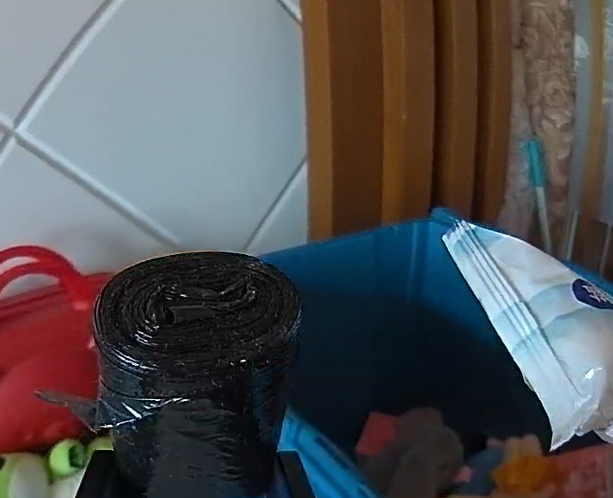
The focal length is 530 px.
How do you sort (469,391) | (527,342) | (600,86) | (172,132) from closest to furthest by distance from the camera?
1. (527,342)
2. (469,391)
3. (172,132)
4. (600,86)

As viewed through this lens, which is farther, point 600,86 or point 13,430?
point 600,86

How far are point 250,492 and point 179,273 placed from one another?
47 mm

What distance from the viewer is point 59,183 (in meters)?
0.655

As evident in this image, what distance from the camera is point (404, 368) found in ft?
2.353

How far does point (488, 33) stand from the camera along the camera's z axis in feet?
3.120

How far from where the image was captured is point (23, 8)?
55.7 cm

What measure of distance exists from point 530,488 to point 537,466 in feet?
0.076

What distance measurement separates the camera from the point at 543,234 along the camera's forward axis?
1209 millimetres

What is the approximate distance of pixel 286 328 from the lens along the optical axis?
3.33 inches

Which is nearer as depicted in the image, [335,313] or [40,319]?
[40,319]

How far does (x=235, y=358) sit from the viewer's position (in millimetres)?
78

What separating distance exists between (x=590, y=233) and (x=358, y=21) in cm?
105.0

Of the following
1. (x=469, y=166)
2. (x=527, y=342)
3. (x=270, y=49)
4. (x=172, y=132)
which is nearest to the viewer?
(x=527, y=342)

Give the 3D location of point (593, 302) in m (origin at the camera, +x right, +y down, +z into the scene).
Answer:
(0.072, 0.010, 0.118)

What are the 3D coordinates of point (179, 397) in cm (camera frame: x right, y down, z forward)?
(-1.9, 2.3, 7.7)

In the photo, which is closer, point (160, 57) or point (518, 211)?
point (160, 57)

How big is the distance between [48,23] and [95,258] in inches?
13.43

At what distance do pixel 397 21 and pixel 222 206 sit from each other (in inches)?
16.37

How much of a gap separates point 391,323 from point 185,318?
62.3cm

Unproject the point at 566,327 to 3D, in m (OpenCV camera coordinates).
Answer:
(0.062, 0.016, 0.114)

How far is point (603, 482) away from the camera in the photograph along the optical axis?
43.1cm

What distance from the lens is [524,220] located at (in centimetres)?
117.1
